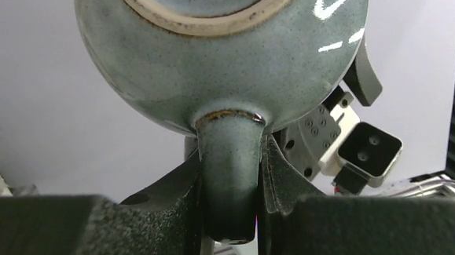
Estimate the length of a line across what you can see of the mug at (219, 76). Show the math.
Real size ~ 7.3 cm
Opposite edges: (104, 76), (343, 76)
Apparent size = 343 - 104 = 239 px
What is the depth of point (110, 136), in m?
0.59
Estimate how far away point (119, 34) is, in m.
0.08
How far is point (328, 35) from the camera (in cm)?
8.6
